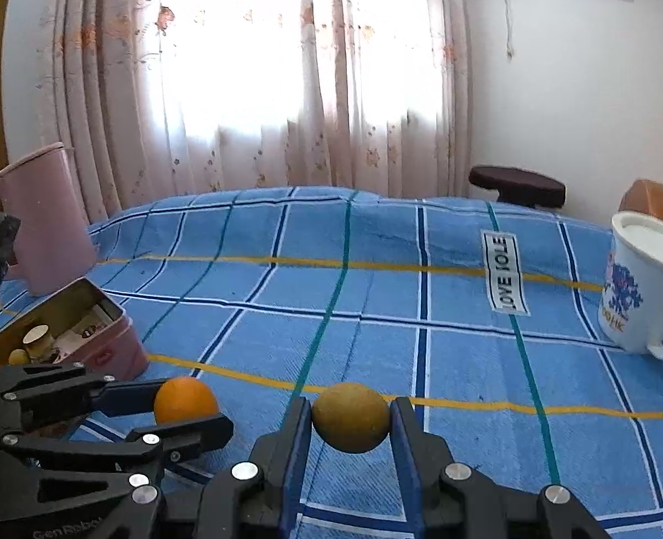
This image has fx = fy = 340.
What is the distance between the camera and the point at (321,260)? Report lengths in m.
about 0.342 m

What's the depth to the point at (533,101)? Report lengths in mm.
about 1779 mm

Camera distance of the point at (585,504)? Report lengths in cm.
about 9.9 cm

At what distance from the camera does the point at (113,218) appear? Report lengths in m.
about 0.497 m

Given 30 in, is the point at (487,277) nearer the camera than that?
yep

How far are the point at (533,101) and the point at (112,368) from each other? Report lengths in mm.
about 2517 mm

